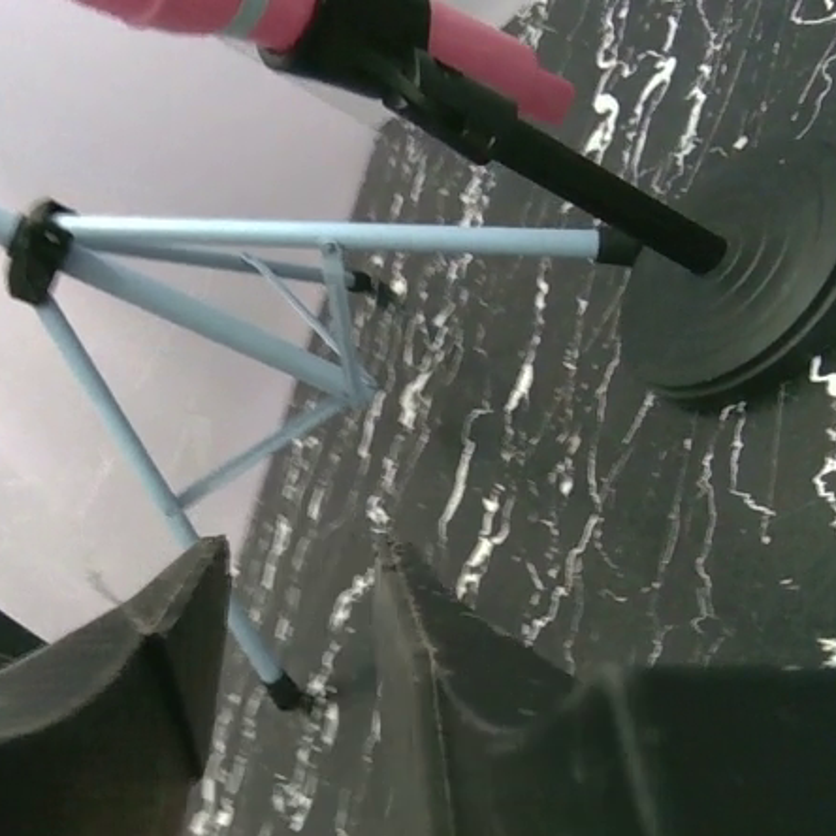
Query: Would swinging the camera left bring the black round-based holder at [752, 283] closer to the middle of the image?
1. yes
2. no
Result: 2.
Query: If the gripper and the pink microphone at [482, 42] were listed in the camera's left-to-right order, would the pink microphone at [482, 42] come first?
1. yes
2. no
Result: 2.
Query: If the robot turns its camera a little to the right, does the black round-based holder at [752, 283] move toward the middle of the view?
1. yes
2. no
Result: 1.
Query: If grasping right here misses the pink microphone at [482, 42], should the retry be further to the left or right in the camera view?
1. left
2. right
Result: 2.
